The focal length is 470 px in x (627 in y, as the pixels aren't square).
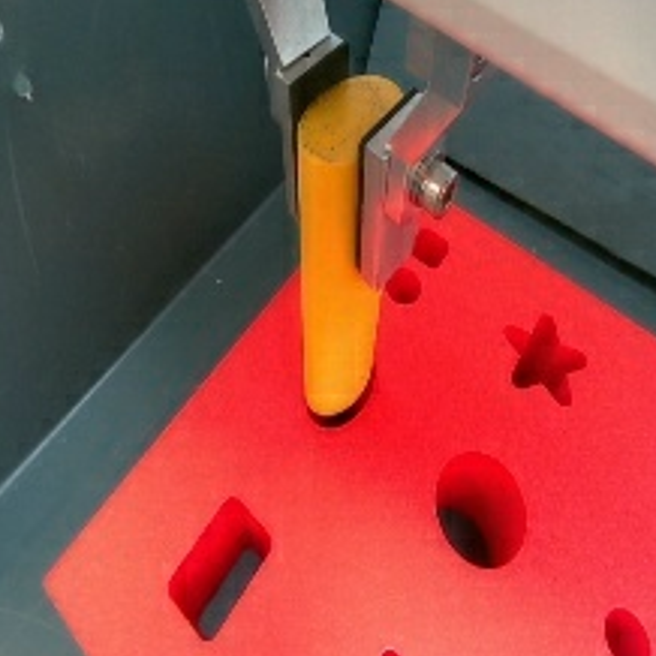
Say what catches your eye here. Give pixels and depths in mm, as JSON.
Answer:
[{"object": "peg", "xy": [335, 284], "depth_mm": 144}]

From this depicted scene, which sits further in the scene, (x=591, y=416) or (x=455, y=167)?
(x=455, y=167)

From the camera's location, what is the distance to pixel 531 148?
318mm

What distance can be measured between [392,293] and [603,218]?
15.9cm

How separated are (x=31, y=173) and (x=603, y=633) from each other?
0.276 m

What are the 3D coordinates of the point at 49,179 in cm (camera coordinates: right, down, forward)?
(-13.4, -5.4, 22.2)

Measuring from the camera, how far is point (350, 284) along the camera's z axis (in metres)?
0.145

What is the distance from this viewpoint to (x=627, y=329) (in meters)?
0.223

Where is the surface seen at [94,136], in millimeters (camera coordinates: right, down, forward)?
(-118, -73, 234)

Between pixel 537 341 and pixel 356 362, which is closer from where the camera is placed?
pixel 356 362

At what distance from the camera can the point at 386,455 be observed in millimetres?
194

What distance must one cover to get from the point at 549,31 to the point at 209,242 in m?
0.262

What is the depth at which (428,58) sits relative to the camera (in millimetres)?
106

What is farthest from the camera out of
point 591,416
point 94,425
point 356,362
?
point 94,425

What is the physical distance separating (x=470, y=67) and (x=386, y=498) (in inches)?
5.02

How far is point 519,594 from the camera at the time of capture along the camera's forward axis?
0.170 meters

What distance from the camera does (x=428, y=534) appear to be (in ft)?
0.589

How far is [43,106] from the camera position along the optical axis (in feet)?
0.698
